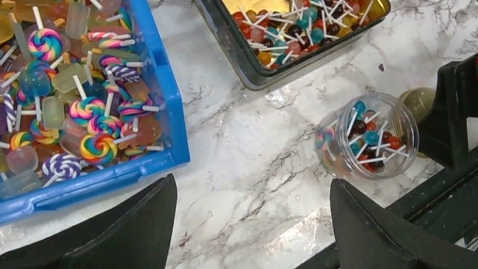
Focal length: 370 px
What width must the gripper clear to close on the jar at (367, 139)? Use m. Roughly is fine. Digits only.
0.10
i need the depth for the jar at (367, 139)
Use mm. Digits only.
357
